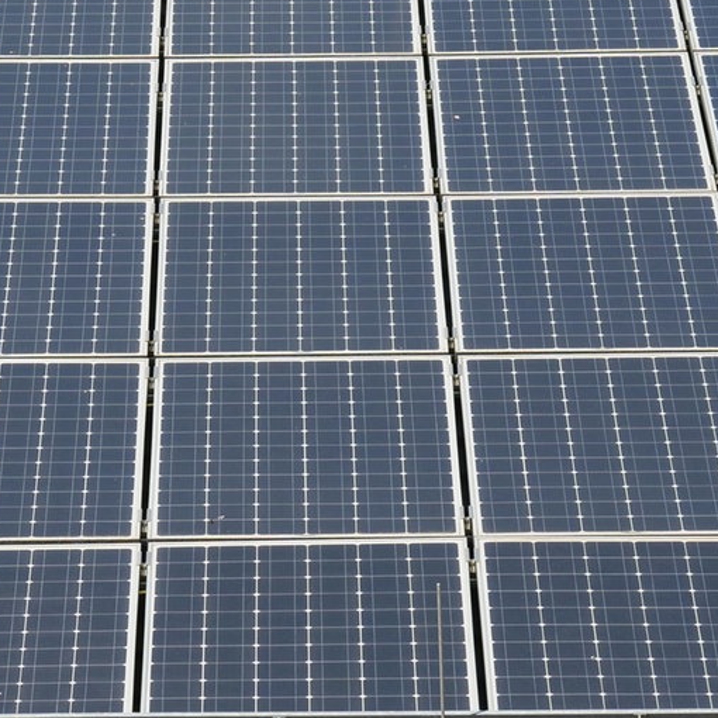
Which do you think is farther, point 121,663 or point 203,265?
point 203,265

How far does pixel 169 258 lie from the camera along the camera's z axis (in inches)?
604

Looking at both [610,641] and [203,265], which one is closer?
[610,641]

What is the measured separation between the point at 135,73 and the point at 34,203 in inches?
64.0

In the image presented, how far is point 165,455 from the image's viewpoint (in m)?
14.0

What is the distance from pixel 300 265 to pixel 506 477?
2.38m

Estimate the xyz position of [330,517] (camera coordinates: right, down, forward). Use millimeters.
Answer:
(-179, 978, 13688)

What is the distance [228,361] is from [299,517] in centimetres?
143

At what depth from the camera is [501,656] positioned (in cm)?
1287

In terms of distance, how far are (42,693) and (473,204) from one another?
16.6 feet

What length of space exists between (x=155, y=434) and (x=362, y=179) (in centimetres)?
286

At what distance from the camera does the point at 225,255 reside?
1537cm

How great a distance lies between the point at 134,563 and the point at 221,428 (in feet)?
4.06

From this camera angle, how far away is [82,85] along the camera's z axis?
54.8ft

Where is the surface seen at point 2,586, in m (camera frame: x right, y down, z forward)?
(-2.15, 1.37, 13.27)

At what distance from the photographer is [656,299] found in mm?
15122

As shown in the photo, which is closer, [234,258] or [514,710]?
[514,710]

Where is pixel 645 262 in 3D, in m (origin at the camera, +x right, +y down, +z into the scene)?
(1.98, -0.67, 15.38)

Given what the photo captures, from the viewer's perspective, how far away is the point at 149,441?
1411 cm

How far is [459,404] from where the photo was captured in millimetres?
14409

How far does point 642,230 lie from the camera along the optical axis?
1563cm
